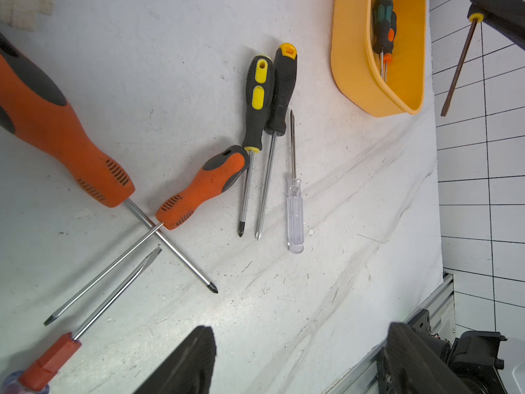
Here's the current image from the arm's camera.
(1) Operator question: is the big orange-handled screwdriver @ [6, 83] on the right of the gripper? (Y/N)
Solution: N
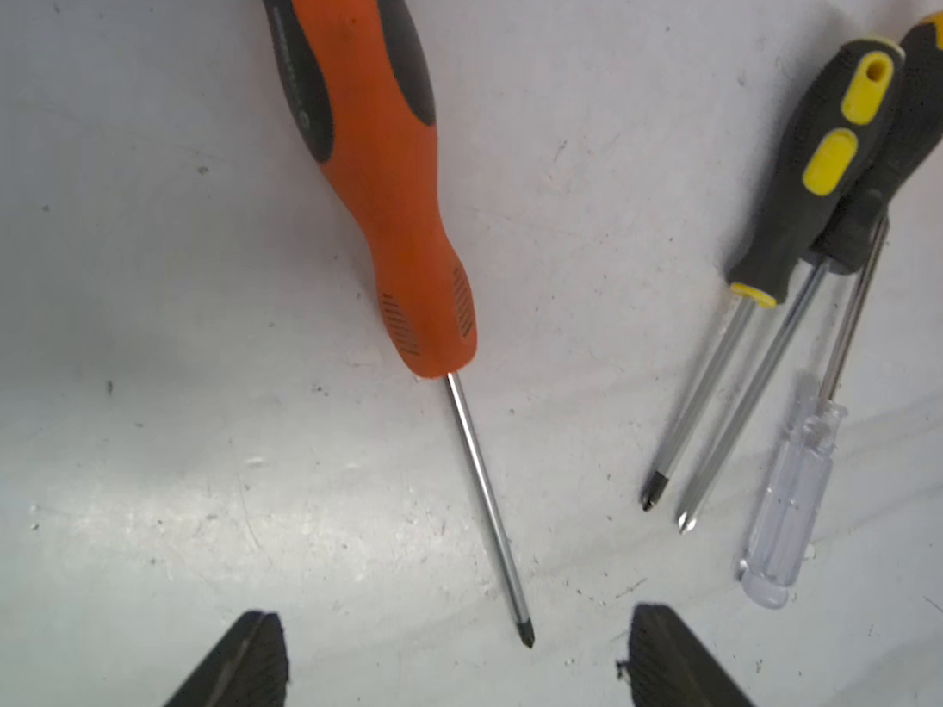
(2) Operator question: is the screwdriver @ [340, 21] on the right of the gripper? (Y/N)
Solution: N
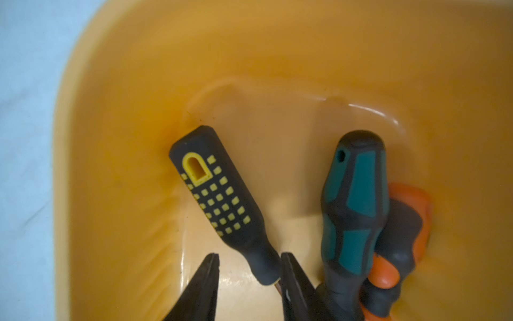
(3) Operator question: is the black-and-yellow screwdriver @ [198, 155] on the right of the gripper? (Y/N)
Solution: N
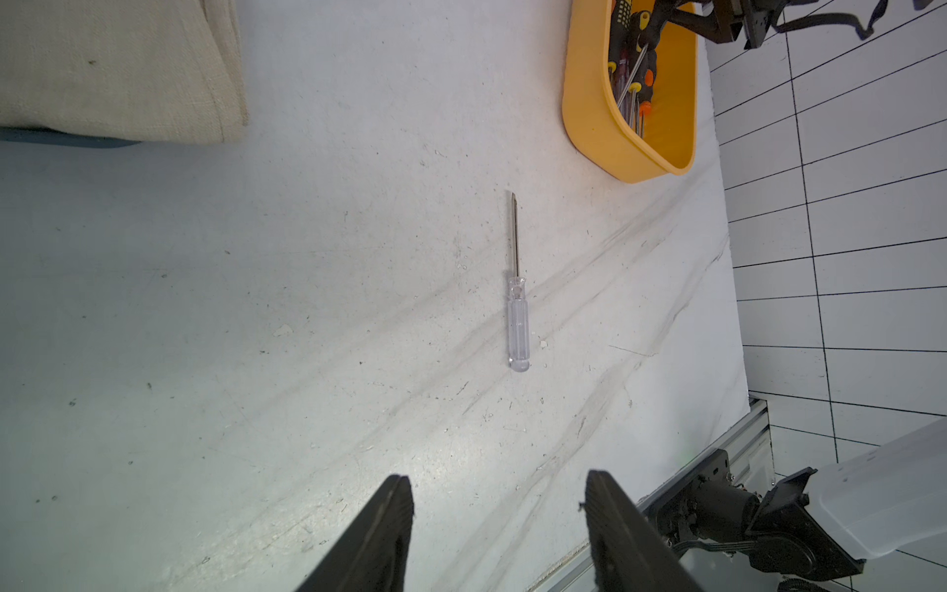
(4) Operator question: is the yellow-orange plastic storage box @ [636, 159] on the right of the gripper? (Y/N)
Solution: Y
